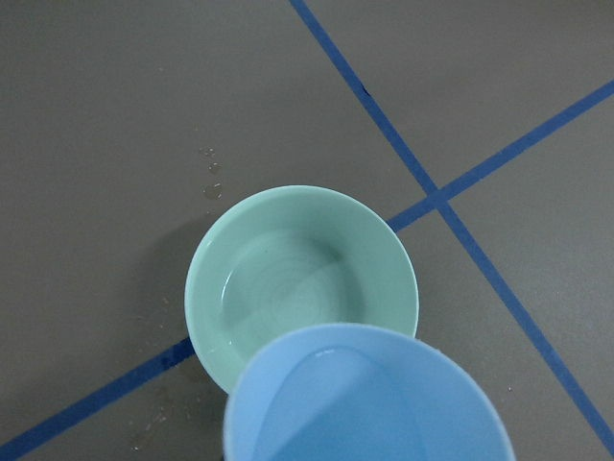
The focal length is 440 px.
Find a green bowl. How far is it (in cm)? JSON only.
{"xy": [299, 256], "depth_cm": 26.8}
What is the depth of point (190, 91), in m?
0.30
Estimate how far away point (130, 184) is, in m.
0.27
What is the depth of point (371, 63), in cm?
32.8
